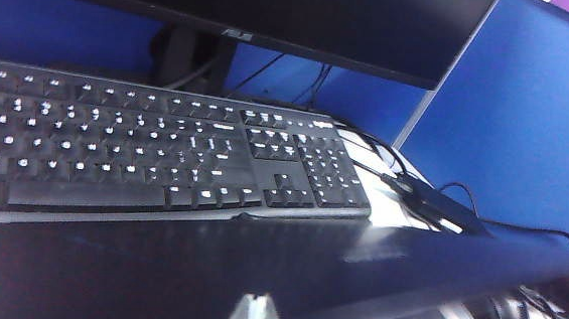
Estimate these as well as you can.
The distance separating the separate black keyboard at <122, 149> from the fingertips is 31.6 centimetres.
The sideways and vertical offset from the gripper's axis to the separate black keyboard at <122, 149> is 14.1 centimetres to the left and 12.7 centimetres down.
